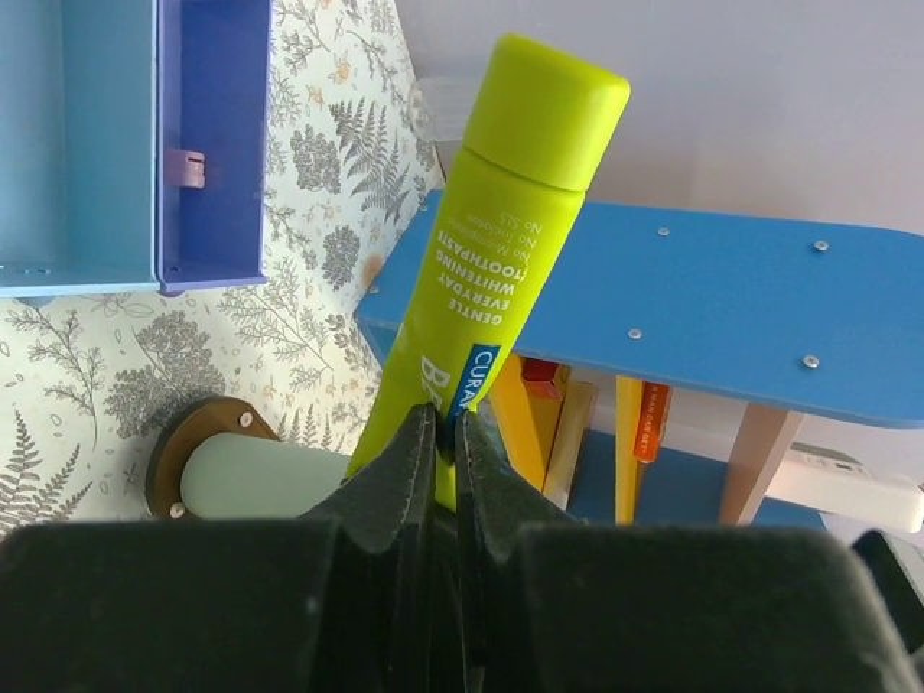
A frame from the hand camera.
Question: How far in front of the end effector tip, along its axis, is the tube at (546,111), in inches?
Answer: 0.9 in

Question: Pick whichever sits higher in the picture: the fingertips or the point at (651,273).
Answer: the point at (651,273)

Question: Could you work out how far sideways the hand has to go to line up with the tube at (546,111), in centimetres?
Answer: right 2.0 cm

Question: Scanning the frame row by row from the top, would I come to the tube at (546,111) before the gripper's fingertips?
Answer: yes

